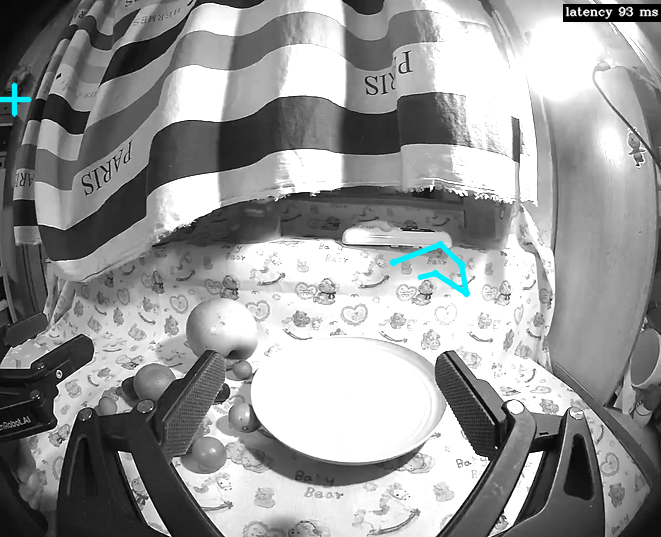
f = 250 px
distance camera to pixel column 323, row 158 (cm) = 25
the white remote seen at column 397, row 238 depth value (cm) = 30
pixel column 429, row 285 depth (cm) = 32
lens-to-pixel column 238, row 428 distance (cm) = 18
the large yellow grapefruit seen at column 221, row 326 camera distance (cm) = 25
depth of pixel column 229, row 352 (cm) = 26
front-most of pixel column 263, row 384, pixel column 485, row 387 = pixel column 485, row 387
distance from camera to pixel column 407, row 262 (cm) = 31
